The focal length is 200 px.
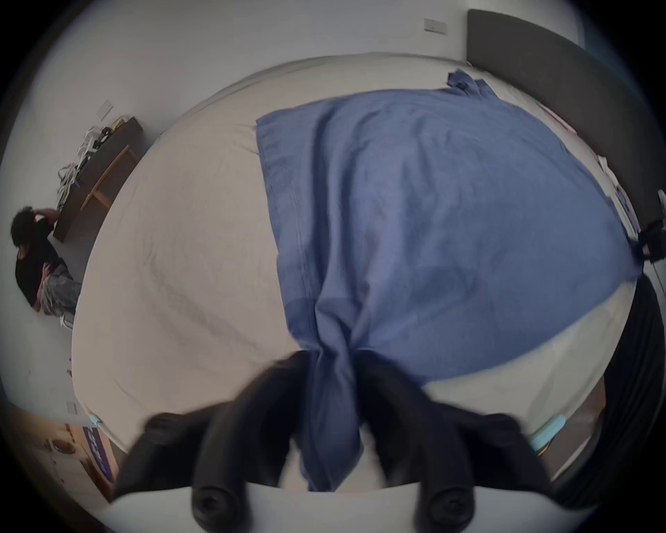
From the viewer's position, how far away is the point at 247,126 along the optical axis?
32.5cm

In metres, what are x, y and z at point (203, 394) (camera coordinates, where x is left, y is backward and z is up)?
(0.117, -0.128, -0.114)

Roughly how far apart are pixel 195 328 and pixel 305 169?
0.203 metres

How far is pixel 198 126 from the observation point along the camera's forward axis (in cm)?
43.9

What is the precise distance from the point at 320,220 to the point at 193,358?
18.1cm

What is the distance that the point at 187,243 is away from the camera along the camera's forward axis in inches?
8.01

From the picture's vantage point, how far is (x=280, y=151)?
0.235 metres

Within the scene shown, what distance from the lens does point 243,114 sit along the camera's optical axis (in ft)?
1.221

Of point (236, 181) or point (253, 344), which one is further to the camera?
point (236, 181)

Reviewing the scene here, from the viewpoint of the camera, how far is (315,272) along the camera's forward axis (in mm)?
162

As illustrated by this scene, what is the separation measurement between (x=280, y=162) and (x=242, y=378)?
0.243 metres

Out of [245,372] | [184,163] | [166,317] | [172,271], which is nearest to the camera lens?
[245,372]

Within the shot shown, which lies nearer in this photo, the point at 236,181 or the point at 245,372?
the point at 245,372

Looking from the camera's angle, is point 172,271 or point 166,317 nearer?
point 166,317

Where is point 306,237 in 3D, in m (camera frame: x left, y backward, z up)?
(0.024, -0.172, 0.026)

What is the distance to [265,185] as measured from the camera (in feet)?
0.717

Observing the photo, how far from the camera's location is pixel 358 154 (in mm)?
204

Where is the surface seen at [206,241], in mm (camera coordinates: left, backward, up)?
(148, -198, 30)

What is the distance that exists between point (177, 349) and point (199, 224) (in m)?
0.154

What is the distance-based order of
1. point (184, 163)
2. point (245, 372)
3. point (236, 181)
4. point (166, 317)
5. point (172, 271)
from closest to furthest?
point (245, 372) < point (166, 317) < point (172, 271) < point (236, 181) < point (184, 163)

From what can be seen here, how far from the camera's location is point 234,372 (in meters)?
0.134

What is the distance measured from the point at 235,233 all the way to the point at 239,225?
11 millimetres
